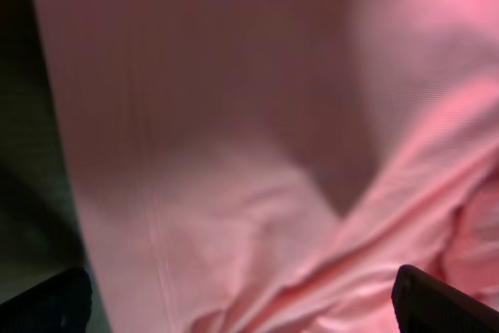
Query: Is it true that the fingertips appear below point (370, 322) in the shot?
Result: no
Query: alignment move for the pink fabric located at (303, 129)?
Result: 2.0 centimetres to the right, 4.2 centimetres up
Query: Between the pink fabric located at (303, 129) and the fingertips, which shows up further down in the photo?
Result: the fingertips
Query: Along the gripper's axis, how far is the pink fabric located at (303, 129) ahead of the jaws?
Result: 1.7 centimetres
